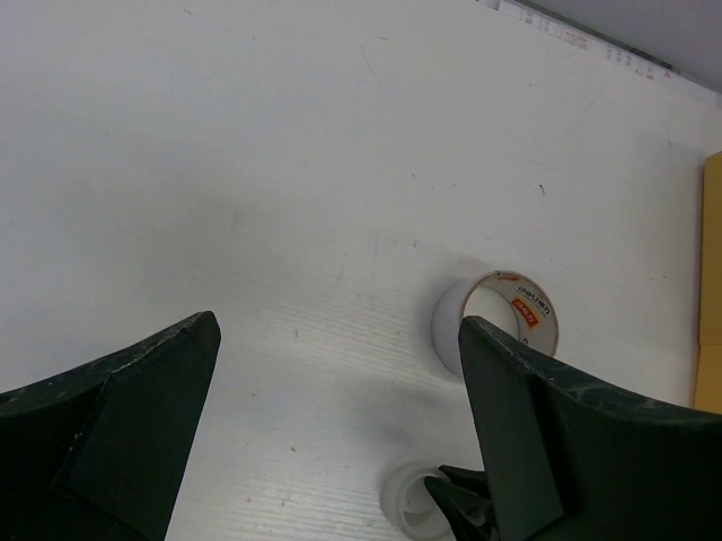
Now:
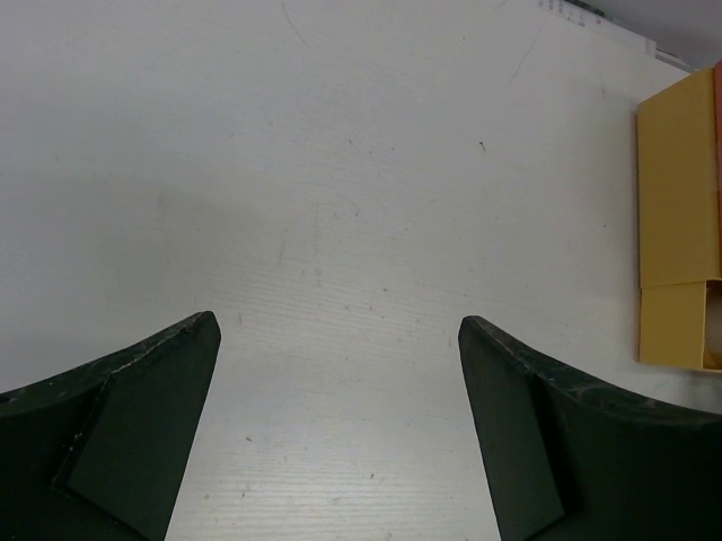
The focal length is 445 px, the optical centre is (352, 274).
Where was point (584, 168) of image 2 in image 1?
[645, 217]
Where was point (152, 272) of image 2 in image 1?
[222, 281]
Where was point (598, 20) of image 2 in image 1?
[667, 74]
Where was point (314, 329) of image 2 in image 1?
[364, 350]
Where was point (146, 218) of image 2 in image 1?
[221, 231]
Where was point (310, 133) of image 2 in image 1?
[377, 165]
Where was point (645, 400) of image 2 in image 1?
on the gripper
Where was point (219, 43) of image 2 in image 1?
[301, 78]
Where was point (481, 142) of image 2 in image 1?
[540, 185]
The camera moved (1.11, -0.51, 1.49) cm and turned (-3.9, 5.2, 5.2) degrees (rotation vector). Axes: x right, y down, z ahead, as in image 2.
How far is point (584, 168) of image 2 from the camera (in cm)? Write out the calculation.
Match in image 1: (645, 217)
Lens distortion: small
Corrected for the turn = (645, 217) rotated by (3.9, -5.2, -5.2) degrees = (586, 166)
Shift in x = 586 - 584 = 2 px, too small to triangulate
Estimated depth ≈ 43.3 cm
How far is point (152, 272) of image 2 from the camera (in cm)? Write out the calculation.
Match in image 1: (222, 281)
Lens distortion: small
Corrected for the turn = (222, 281) rotated by (3.9, -5.2, -5.2) degrees = (177, 264)
Shift in x = 177 - 152 = 25 px
Pixels from centre = 177 - 352 = -175 px
Depth = (focal length · move right - pixels from centre · move ahead) / shift = (445 · 1.11 - (-175) · 1.49) / 25 = (493.95 - (-260.75)) / 25 = 754.7 / 25 = 30.2 cm
